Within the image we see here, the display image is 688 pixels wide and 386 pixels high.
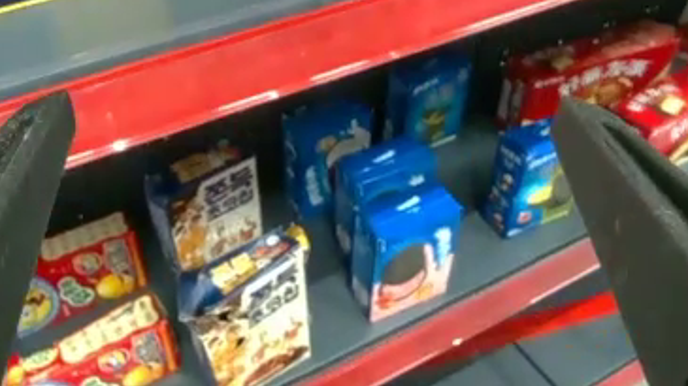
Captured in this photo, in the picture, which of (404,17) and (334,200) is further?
(334,200)

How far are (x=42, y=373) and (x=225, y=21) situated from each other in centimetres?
38.7

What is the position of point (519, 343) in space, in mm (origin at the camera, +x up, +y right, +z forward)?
(-262, 299, 1142)

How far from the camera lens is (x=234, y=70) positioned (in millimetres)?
301

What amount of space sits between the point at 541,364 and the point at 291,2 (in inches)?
38.01

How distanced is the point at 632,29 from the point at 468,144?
277 millimetres

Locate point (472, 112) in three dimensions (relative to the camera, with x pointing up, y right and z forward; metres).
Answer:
(0.116, 0.177, 0.897)

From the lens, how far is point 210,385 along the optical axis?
60.6cm

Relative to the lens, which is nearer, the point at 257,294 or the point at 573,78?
the point at 257,294

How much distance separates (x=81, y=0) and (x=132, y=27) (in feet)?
0.170

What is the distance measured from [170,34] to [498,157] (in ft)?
1.683

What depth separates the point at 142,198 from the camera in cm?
68.5

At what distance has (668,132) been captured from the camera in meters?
0.758

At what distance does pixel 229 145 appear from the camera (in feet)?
2.017

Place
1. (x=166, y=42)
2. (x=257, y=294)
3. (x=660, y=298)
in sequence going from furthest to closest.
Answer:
(x=257, y=294) → (x=166, y=42) → (x=660, y=298)

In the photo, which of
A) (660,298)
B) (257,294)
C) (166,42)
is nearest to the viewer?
(660,298)

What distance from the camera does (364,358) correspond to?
645 millimetres

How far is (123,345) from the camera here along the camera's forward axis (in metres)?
0.549

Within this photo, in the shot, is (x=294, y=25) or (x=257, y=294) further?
(x=257, y=294)

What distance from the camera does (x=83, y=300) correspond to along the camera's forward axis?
25.27 inches

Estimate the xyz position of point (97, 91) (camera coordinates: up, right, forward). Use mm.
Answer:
(47, -115, 270)

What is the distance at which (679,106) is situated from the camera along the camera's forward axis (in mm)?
761

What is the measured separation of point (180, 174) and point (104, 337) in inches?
6.53
